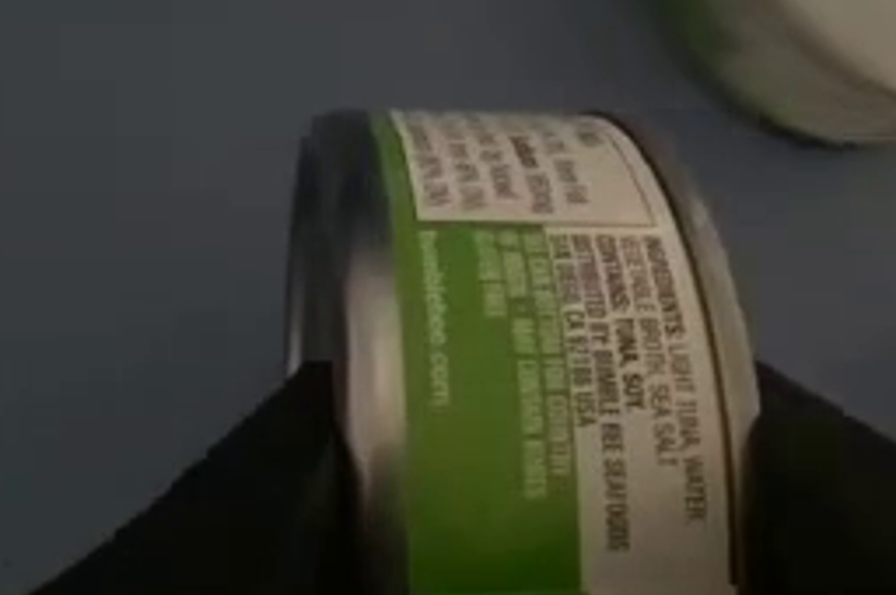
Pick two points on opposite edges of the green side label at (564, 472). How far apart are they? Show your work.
Physical size ≈ 2.5 cm
Endpoints: (404, 479), (725, 466)
Size in pixels = √((725 - 404)² + (479 - 466)²) = 321 px
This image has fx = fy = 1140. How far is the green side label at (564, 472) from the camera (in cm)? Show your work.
Depth = focal length × physical size / size in pixels = 1140 × 2.5 / 321 = 8.9 cm
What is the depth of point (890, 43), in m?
0.22
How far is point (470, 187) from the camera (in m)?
0.10
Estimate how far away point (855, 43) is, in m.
0.21
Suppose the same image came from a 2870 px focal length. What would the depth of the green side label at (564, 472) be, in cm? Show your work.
Depth = focal length × physical size / size in pixels = 2870 × 2.5 / 321 = 22.4 cm
